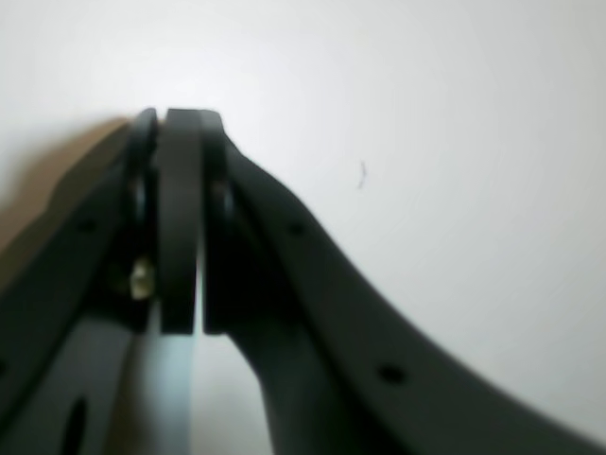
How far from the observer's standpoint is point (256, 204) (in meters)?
0.087

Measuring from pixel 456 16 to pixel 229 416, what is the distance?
0.414 feet

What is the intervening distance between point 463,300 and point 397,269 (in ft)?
0.092

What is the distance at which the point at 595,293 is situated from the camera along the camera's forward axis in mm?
204

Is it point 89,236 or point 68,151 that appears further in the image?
point 68,151

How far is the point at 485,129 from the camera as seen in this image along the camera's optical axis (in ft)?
0.546

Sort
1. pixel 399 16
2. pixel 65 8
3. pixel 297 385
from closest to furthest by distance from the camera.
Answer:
pixel 297 385 → pixel 65 8 → pixel 399 16

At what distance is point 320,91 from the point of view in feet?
0.450

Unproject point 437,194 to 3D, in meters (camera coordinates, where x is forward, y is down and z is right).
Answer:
(0.163, -0.010, 0.038)

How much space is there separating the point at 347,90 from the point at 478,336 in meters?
0.091

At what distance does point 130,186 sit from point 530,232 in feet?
0.456

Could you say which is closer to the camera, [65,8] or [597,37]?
[65,8]

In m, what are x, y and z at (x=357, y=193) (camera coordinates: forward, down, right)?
(0.149, -0.010, 0.014)

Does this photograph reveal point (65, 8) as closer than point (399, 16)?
Yes

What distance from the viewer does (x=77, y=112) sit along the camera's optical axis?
0.357 ft

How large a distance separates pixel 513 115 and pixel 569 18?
0.034m

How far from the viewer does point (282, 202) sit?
8.9cm

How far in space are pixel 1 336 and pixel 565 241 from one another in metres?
0.180

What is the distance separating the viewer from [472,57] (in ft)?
0.520

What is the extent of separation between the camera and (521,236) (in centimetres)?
18.2

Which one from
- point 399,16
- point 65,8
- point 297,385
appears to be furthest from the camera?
point 399,16

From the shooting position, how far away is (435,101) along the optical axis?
15.5cm

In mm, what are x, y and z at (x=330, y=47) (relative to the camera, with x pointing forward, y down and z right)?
(136, -47, 7)
